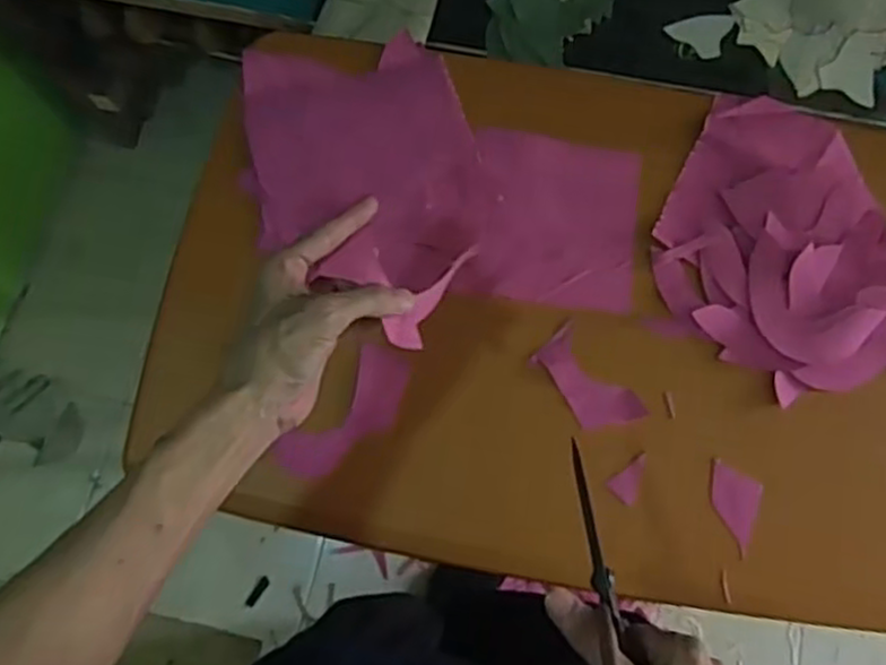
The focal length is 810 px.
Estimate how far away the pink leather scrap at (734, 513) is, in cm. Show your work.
Opposite edges: (715, 460), (743, 555)
Real size ≈ 8.7 cm
Size in pixels = √((743 − 715)² + (555 − 460)²) = 99 px
Distance = focal length × real size / size in pixels = 810 × 8.7 / 99 = 71.2 cm
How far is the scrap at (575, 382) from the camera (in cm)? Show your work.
Opposite edges: (555, 333), (638, 420)
Real size ≈ 10.8 cm
Size in pixels = √((638 − 555)² + (420 − 333)²) = 120 px
Distance = focal length × real size / size in pixels = 810 × 10.8 / 120 = 72.9 cm
